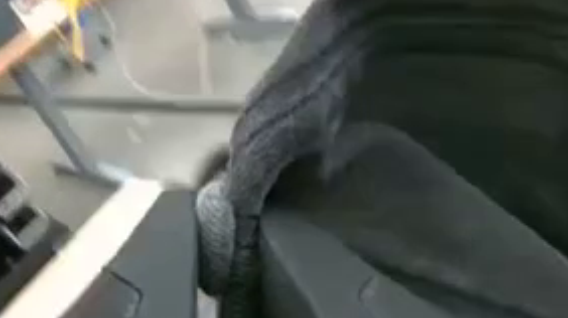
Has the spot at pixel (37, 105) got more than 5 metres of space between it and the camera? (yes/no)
No.
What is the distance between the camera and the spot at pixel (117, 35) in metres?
4.30 metres.
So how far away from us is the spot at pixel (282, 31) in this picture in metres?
3.28 metres.
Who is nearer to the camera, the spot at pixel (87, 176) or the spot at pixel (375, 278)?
The spot at pixel (375, 278).
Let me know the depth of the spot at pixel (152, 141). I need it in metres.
2.96 metres.
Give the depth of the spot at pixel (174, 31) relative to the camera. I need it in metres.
3.91 metres.
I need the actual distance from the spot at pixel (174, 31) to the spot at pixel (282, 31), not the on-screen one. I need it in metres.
0.93 metres.
